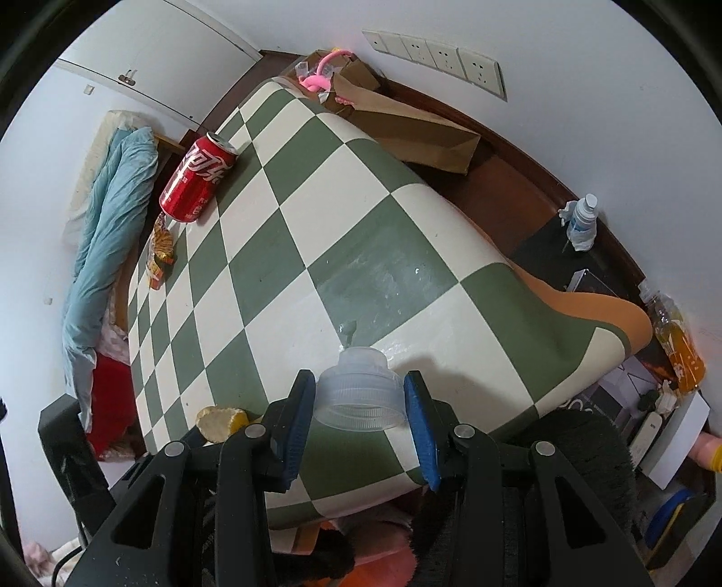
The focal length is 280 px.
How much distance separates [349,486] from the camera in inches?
6.08

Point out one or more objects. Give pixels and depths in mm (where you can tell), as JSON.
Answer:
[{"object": "peel", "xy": [221, 421], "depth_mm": 186}, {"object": "brown paper bag", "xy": [406, 122], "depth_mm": 459}, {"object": "clear plastic cap", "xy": [359, 394]}]

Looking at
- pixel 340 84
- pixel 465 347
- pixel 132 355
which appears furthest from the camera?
pixel 340 84

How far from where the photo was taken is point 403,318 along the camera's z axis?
0.16m

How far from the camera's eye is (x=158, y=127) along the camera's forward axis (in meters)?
1.60

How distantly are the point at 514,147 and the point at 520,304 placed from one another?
21.15 inches

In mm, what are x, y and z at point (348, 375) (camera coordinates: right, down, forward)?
(-5, 29, 115)

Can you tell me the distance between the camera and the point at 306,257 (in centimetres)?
20.3

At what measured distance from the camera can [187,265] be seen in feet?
1.03

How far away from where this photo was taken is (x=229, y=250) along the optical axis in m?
0.26

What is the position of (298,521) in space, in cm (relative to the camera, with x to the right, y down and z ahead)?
(-4.9, 17.4, 17.3)

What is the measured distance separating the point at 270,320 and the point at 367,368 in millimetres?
120

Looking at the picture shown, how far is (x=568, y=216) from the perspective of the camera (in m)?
0.40

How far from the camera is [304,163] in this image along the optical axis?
227 millimetres

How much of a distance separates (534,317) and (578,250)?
0.44m

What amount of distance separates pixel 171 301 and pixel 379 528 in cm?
60.3

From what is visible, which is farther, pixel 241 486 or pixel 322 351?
pixel 322 351

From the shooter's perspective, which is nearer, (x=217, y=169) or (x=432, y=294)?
(x=432, y=294)
